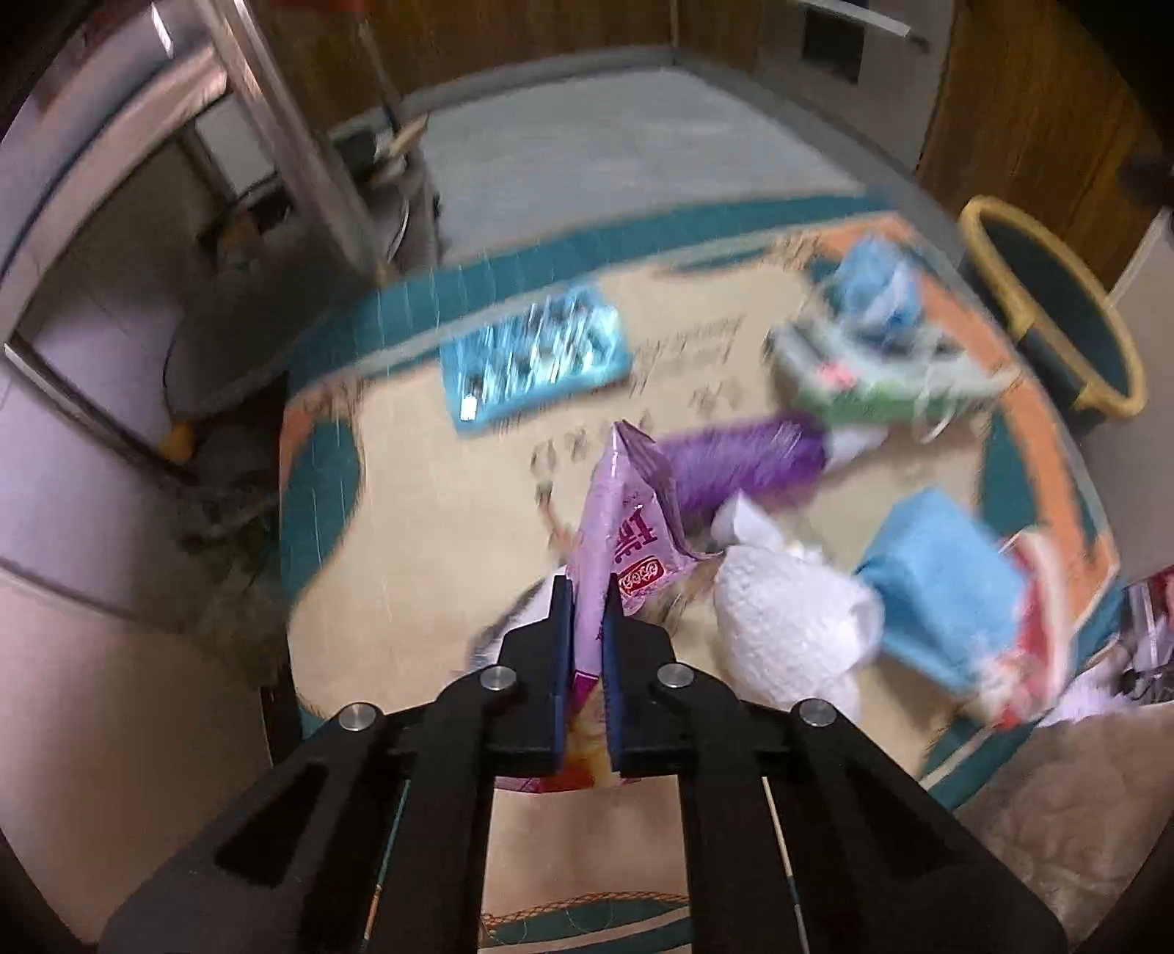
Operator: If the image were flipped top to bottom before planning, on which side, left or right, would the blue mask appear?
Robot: right
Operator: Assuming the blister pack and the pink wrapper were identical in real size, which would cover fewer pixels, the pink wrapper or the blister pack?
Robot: the blister pack
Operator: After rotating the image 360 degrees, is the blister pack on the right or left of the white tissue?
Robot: left
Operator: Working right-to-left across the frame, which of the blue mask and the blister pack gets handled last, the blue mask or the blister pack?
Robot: the blister pack
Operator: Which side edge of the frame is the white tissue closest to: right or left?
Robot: right
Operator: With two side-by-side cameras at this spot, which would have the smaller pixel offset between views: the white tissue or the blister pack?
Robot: the blister pack
